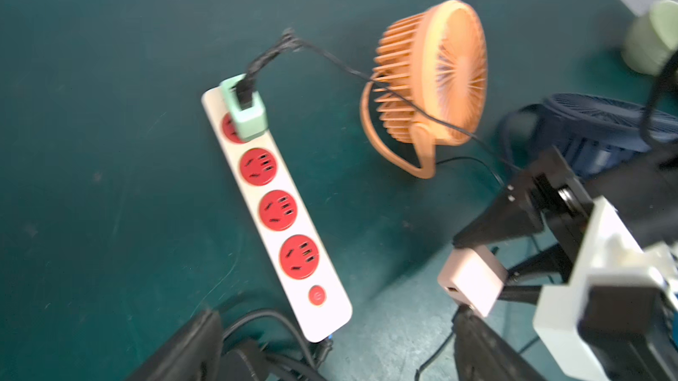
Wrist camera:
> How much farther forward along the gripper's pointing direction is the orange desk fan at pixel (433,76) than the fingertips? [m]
0.186 meters.
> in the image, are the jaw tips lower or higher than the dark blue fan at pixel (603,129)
Lower.
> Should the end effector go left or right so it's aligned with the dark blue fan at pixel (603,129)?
Right.
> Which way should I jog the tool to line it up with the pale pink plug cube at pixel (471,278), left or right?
Right.
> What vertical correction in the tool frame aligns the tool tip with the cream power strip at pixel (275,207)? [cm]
Down 6.0 centimeters.
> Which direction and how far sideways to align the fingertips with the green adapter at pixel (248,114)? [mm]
Left 76 millimeters.
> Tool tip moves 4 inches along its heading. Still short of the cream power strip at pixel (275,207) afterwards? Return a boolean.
True
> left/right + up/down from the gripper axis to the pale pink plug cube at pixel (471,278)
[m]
Right 0.100 meters; down 0.077 meters.
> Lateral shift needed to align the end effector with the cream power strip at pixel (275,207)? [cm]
Left 5.8 centimeters.
